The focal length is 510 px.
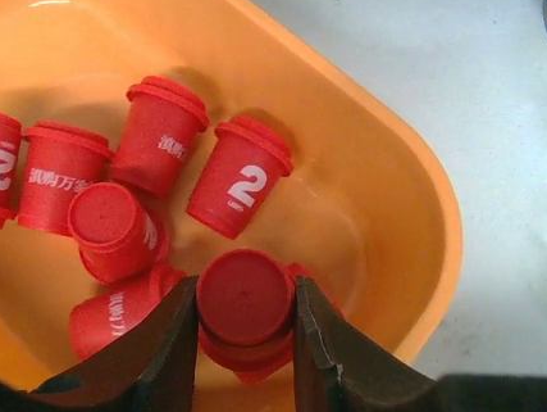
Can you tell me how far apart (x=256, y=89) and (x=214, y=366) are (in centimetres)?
11.5

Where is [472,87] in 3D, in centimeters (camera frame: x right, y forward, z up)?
(9.8, 25.7, 5.8)

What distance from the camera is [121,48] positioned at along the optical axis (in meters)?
0.245

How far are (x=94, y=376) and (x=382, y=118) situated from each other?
0.127 metres

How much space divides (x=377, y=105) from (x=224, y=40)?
0.071 meters

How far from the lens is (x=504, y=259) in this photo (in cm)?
22.9

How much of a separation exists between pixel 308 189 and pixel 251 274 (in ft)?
0.344

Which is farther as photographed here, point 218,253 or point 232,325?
point 218,253

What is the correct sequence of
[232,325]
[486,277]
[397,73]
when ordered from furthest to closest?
1. [397,73]
2. [486,277]
3. [232,325]

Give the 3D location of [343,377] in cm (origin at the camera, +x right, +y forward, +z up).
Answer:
(1.1, 7.6, -2.6)

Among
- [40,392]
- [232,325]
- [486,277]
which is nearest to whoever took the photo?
[40,392]

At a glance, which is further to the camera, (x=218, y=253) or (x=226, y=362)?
(x=218, y=253)

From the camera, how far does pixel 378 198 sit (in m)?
0.197

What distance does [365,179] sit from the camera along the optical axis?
0.198 m

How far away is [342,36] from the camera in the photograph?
262 millimetres

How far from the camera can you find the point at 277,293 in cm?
12.5

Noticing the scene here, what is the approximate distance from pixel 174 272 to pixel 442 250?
3.71 inches

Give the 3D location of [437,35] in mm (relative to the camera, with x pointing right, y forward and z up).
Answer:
(84, 266, 87)

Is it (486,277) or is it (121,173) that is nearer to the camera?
(121,173)

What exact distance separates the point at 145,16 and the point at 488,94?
0.170m

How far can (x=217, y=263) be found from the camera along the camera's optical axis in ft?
0.423

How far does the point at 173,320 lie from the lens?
106mm

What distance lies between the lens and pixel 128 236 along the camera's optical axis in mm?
176
